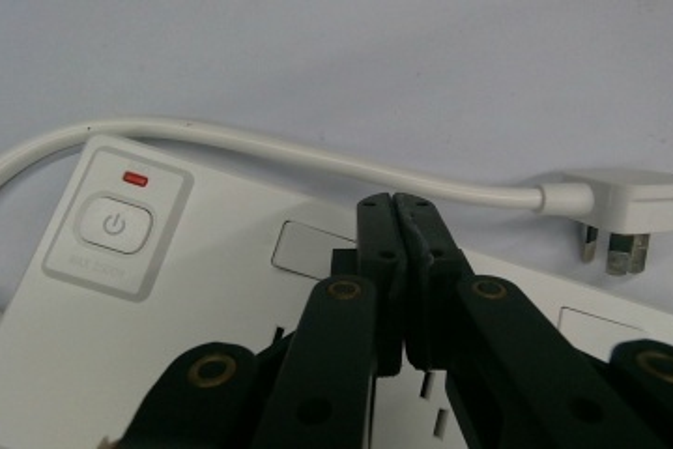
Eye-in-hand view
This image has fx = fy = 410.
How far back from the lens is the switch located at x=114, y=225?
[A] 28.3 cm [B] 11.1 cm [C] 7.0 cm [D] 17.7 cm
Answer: B
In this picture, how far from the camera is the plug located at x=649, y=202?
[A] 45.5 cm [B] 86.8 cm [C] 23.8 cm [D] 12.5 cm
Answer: D
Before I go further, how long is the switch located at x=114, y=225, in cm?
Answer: 1.8 cm
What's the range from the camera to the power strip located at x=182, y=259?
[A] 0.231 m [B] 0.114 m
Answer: B
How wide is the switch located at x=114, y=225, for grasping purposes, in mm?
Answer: 13 mm
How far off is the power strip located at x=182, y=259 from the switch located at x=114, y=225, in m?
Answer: 0.020 m
